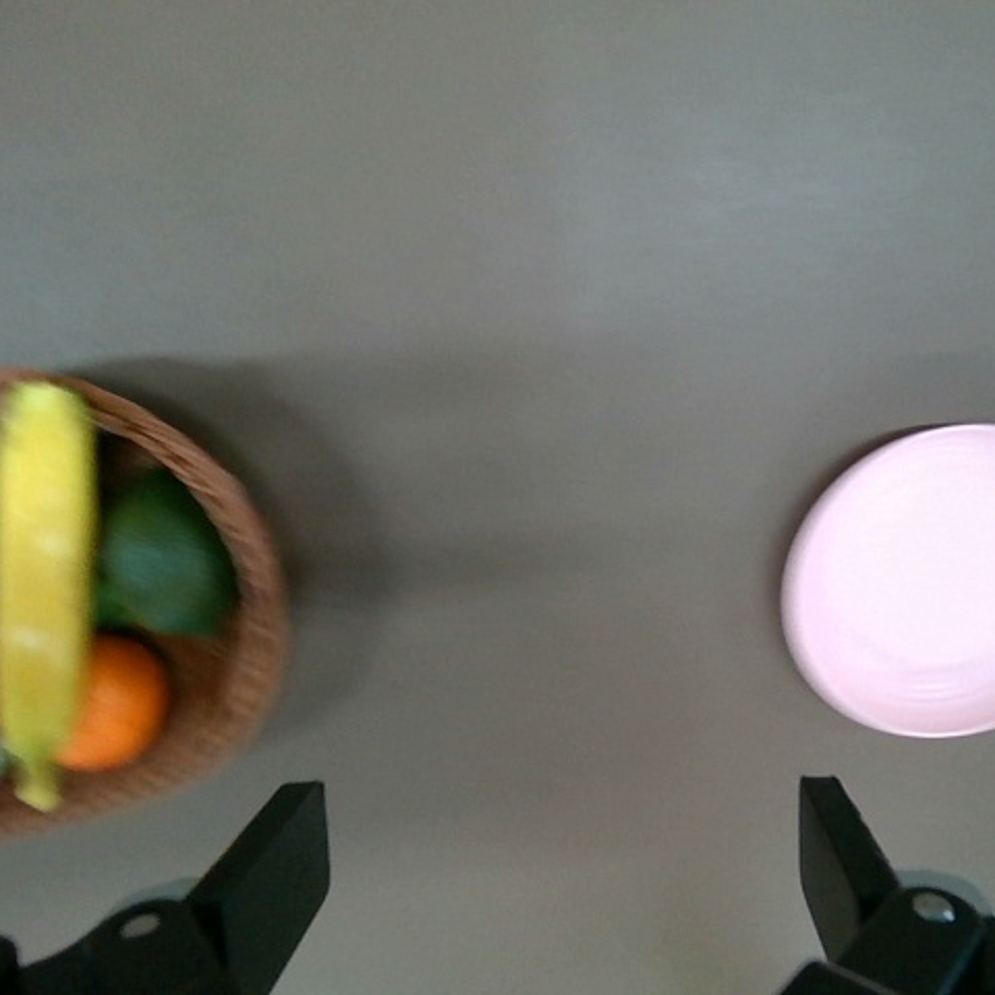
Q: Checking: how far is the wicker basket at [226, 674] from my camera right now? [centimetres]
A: Looks like 45.8 centimetres.
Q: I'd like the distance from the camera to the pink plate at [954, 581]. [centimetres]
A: About 49.1 centimetres.
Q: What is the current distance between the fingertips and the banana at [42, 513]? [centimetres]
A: 33.4 centimetres in a straight line.
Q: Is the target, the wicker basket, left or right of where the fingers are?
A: Left.
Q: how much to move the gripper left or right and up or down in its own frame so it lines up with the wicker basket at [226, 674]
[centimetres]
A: The gripper should go 21.0 centimetres to the left and 7.4 centimetres down.
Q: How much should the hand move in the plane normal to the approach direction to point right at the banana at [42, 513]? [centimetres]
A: In the end effector's frame, pointing the fingers straight at the banana at [42, 513] calls for a shift of 25.5 centimetres to the left and 3.0 centimetres up.
